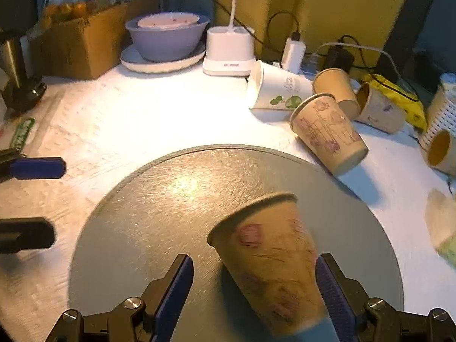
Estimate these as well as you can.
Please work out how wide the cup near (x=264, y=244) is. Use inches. 2.1in.
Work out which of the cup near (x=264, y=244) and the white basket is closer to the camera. The cup.
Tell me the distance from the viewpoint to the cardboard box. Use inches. 10.5in.
